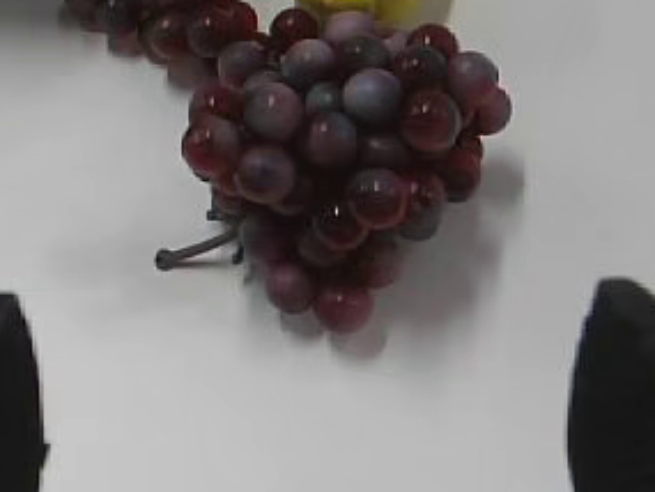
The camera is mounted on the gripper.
[INFO] which nearer the spot at pixel column 623, row 300 vs the spot at pixel column 191, row 19: The spot at pixel column 623, row 300
[INFO] the spot at pixel column 550, row 214 range from camera: 40.5 centimetres
[INFO] depth of the spot at pixel column 582, row 410: 11.8 centimetres
[INFO] camera range to the spot at pixel column 479, row 318: 38.1 centimetres
[INFO] distance camera to the spot at pixel column 26, row 242: 39.5 centimetres
[INFO] the spot at pixel column 490, row 49 observed depth: 44.6 centimetres
[INFO] the spot at pixel column 479, row 318 to the spot at pixel column 26, row 242 straight line: 15.8 centimetres
